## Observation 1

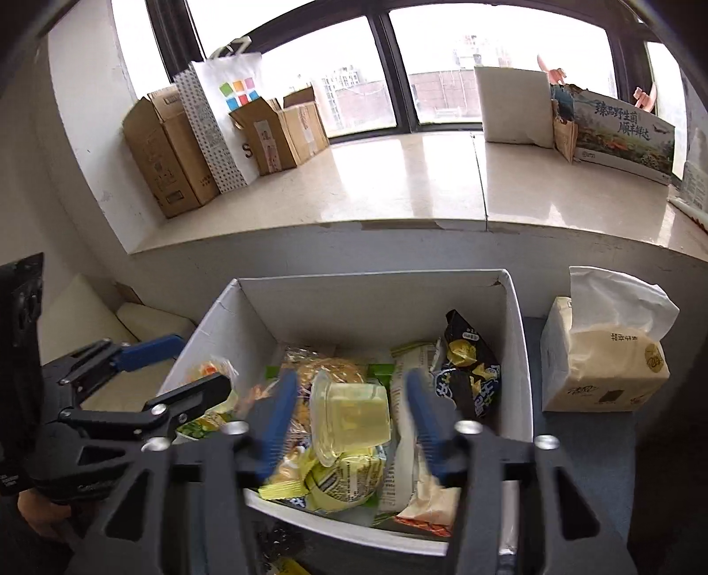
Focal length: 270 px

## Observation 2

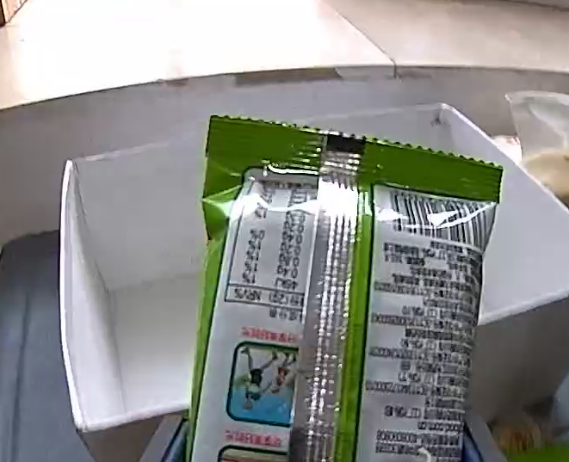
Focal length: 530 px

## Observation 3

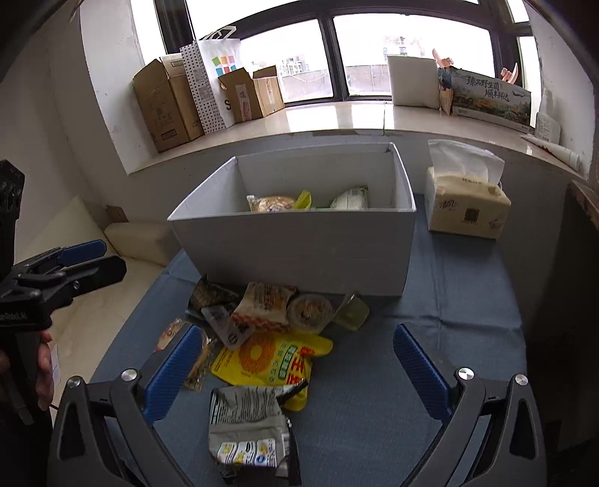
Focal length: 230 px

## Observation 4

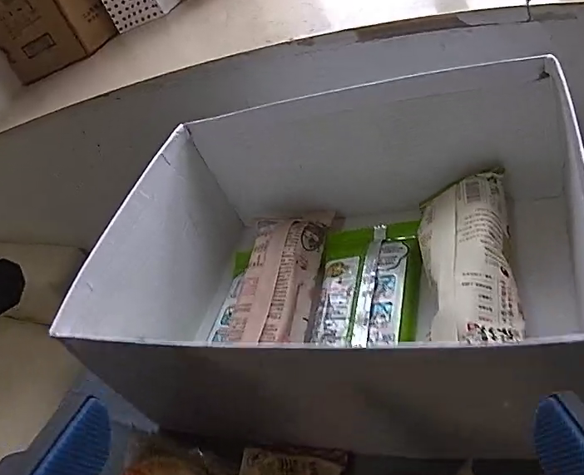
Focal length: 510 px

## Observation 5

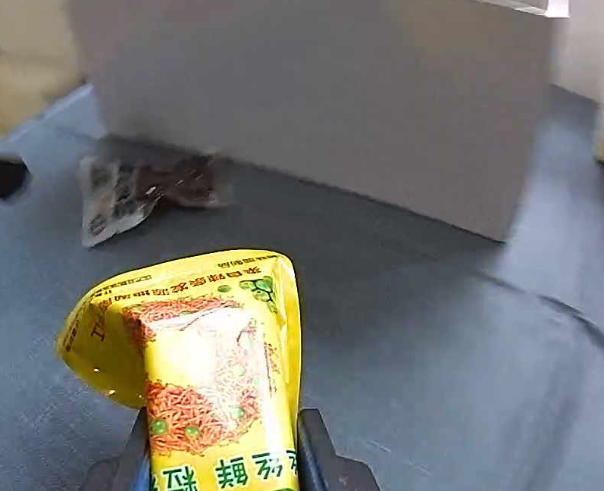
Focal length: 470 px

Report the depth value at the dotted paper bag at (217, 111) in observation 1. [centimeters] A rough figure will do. 49 cm.
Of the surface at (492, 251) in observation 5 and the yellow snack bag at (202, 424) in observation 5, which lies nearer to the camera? The yellow snack bag at (202, 424) in observation 5 is nearer the lens.
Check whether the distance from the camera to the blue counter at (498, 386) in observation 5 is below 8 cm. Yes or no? No.
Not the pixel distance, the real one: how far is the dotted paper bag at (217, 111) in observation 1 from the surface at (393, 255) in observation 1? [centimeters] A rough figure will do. About 60 cm apart.
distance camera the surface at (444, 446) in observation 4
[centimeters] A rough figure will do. Looks like 24 cm.
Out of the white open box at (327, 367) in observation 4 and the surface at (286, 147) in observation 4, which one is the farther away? The surface at (286, 147) in observation 4 is the more distant one.
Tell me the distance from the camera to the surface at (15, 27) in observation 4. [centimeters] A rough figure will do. I'd estimate 77 cm.
